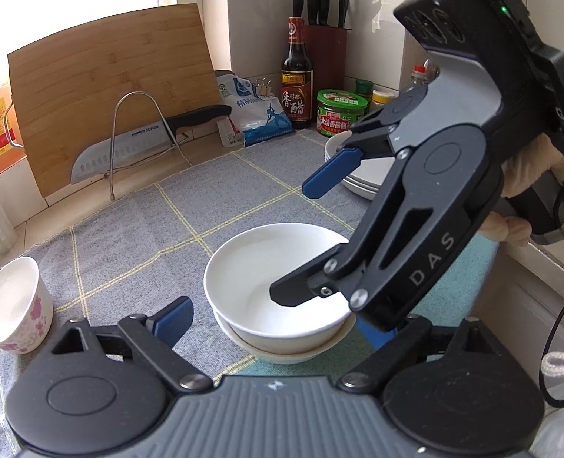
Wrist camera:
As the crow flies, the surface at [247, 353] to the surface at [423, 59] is 0.662 m.
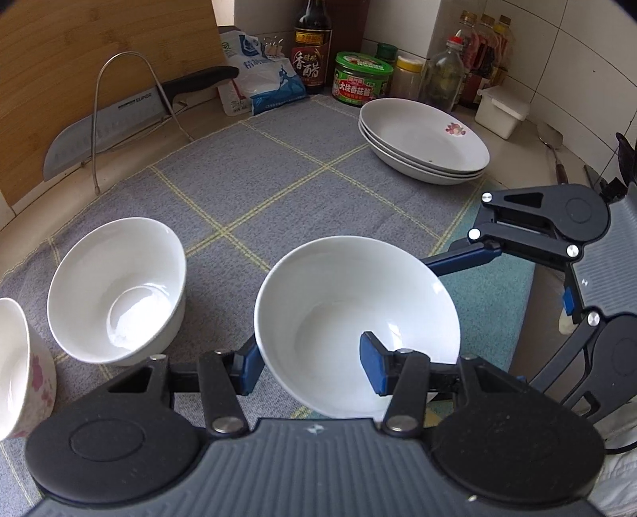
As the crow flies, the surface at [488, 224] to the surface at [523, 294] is 0.167 m.
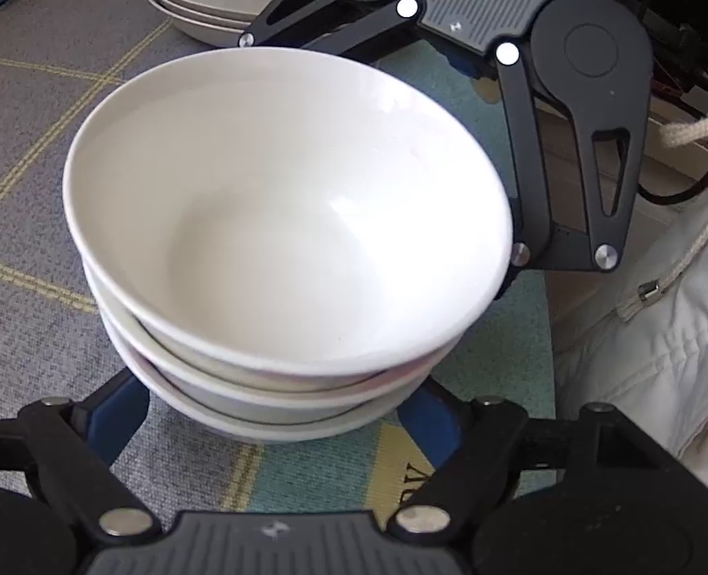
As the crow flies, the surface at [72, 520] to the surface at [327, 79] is 0.135 m.
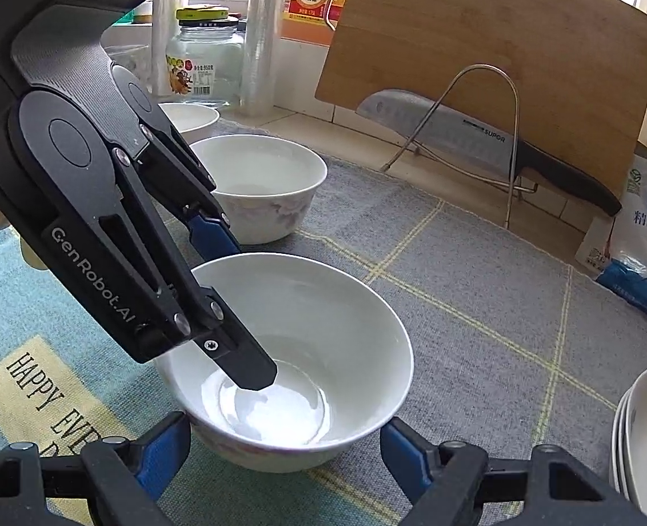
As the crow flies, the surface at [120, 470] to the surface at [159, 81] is 0.659 m.
